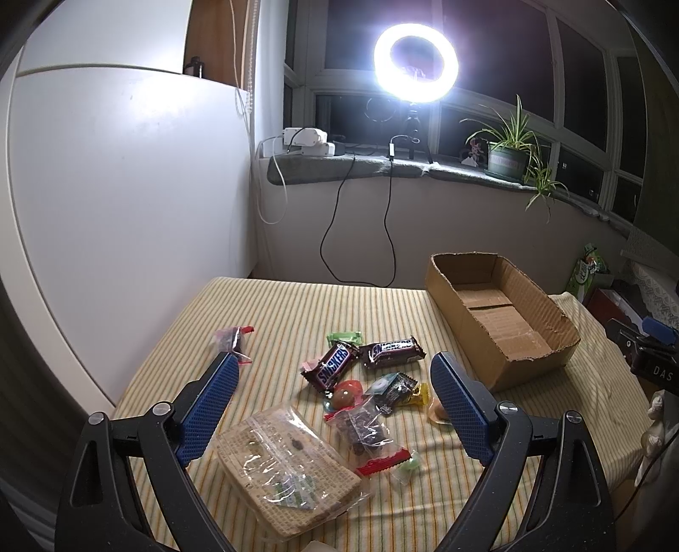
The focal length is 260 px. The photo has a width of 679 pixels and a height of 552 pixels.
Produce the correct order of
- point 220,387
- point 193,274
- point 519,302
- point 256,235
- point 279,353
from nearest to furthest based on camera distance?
point 220,387
point 279,353
point 519,302
point 193,274
point 256,235

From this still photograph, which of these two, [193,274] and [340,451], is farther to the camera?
[193,274]

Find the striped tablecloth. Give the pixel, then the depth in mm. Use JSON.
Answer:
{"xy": [297, 306], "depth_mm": 400}

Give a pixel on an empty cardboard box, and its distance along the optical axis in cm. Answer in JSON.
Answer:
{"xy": [501, 314], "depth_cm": 37.5}

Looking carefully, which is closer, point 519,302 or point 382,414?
point 382,414

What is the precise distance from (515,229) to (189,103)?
0.899 m

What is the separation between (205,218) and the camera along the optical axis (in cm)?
46.3

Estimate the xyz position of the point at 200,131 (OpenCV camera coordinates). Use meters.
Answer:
(-0.252, -0.280, 0.384)

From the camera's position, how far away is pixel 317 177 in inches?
25.58

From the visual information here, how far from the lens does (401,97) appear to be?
62.3 centimetres

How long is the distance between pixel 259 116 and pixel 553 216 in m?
0.975

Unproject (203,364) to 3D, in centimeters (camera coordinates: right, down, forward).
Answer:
(-16.7, 10.6, 28.8)

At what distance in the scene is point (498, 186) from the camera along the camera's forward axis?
0.607 m

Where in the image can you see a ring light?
(416, 64)

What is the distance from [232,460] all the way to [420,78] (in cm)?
93.9

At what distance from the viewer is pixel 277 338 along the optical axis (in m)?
0.340

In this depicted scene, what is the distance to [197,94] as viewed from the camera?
0.335 m

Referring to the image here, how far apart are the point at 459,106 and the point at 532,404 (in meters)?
1.399

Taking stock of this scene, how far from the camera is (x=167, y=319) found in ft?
1.186

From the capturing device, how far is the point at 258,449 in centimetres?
16.9

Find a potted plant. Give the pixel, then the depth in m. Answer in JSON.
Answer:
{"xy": [507, 155], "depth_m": 0.594}
